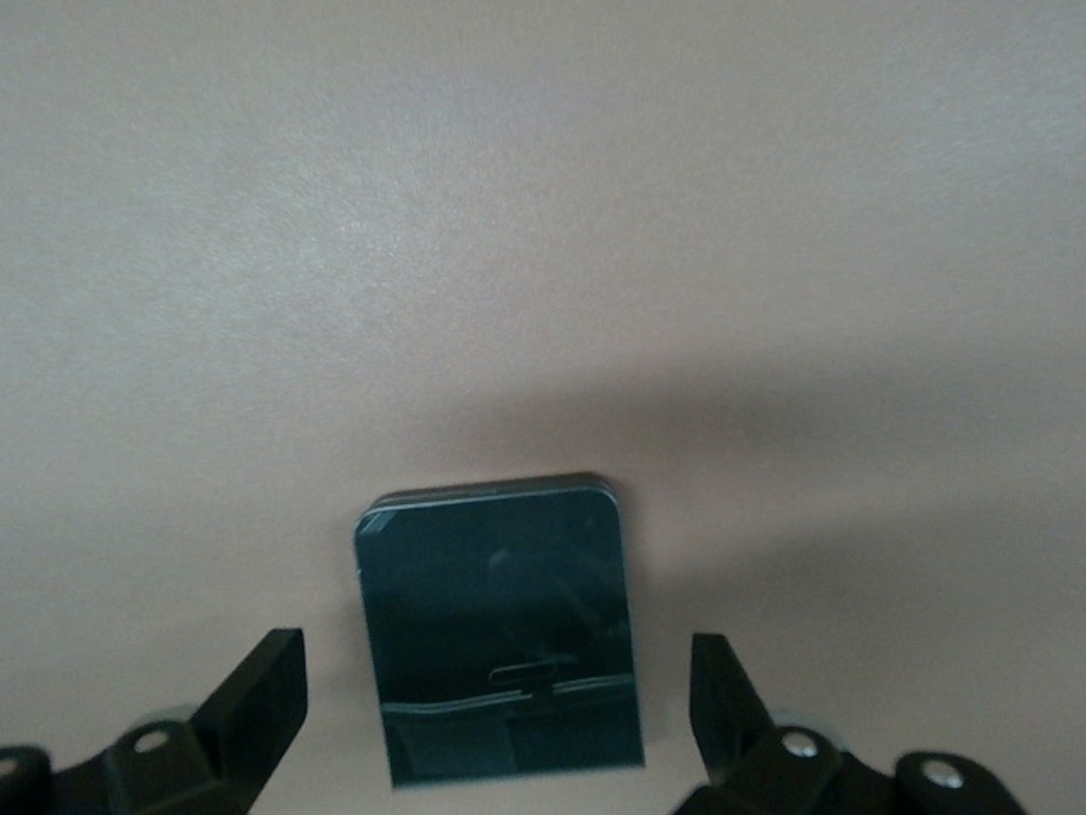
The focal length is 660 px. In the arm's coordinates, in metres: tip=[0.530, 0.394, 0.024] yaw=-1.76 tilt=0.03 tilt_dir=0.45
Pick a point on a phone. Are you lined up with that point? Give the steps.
Phone: at (499, 647)
Going straight down, the gripper lands at: (507, 628)
Error right in the picture ≈ -0.002 m
Error up in the picture ≈ -0.005 m
Picture right, in the arm's axes = (cos(yaw), sin(yaw)) = (cos(-1.76), sin(-1.76)) = (-0.188, -0.982)
Picture up, in the arm's axes = (-sin(yaw), cos(yaw)) = (0.982, -0.188)
Move = error right * picture right + error up * picture up = -0.002 * (-0.188, -0.982) + (-0.005) * (0.982, -0.188) = (-0.005, 0.003) m
New position = tip + move = (0.530, 0.394) + (-0.005, 0.003) = (0.525, 0.397) m
Length of the move = sqrt((-0.005)^2 + 0.003^2) = 0.006 m
Lined up (within 0.02 m)? 0.006 < 0.02, so yes
